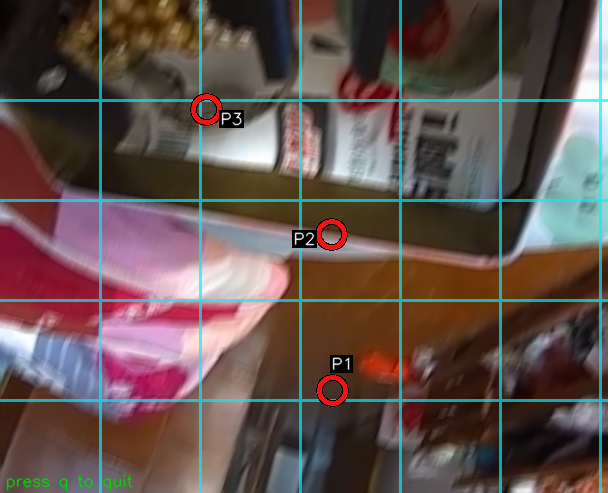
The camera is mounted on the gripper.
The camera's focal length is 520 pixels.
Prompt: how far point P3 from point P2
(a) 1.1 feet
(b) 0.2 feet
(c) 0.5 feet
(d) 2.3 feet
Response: b

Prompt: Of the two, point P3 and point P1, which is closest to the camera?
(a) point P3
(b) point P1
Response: a

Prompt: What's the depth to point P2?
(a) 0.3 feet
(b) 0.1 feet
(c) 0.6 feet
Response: c

